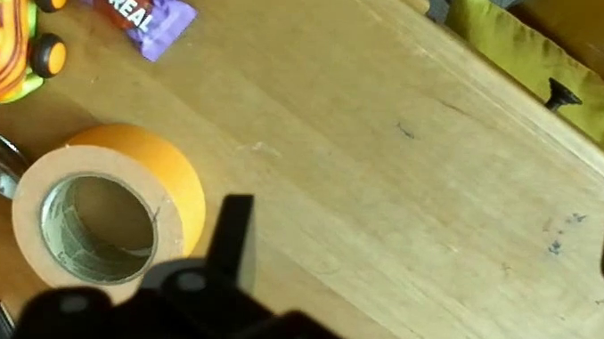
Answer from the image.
* **d(the spot at pixel (236, 42), the yellow cushion seen at (585, 99)):** 43.5 cm.
* **d(the spot at pixel (600, 89), the spot at pixel (439, 118)):** 35.9 cm.
* **d(the spot at pixel (342, 226), the spot at pixel (97, 313)):** 35.6 cm.
* **d(the spot at pixel (282, 235), the spot at pixel (190, 82)):** 12.5 cm.
* **the yellow cushion seen at (585, 99) observed depth:** 68.9 cm.
* **the spot at pixel (439, 118) depth estimate:** 42.0 cm.
* **the spot at pixel (600, 89) depth estimate:** 69.2 cm.
* **camera depth of the spot at pixel (190, 82):** 43.7 cm.
